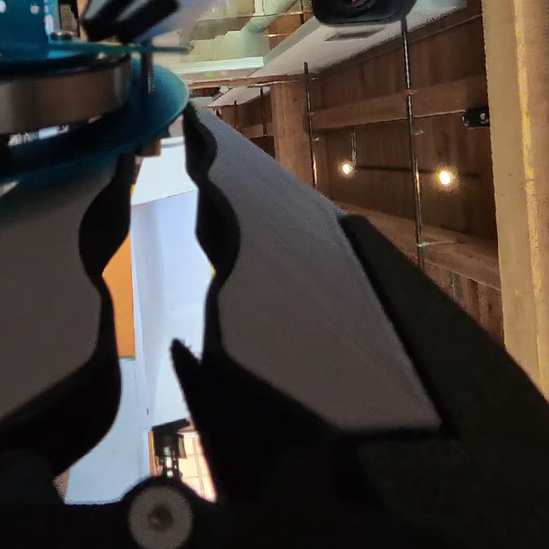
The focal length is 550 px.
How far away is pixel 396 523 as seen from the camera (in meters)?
0.060

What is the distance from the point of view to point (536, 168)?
10.130 ft

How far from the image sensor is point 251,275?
86 millimetres

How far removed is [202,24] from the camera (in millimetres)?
4240
